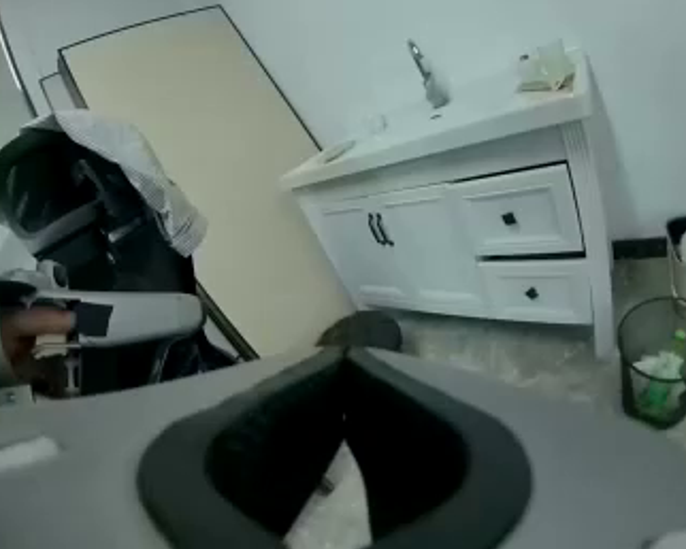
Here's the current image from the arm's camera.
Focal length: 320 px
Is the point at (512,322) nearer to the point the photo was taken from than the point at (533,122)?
No.

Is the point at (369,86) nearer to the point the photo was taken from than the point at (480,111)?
No.

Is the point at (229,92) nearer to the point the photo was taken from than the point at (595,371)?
No.

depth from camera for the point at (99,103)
1007 mm.

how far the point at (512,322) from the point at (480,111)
760 mm.

